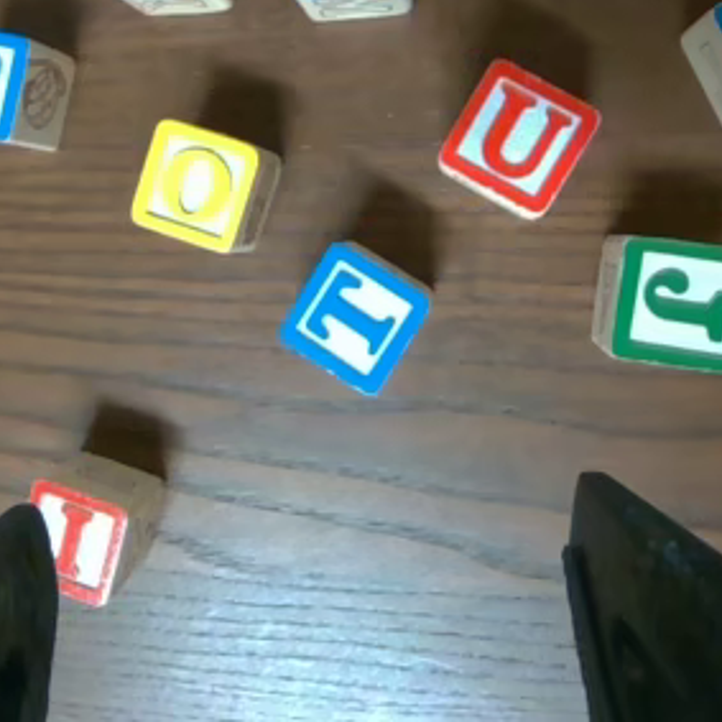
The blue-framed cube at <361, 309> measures 3.0 cm across.
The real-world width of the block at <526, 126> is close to 2.9 cm.
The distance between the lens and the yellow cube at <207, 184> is 22.1 cm.
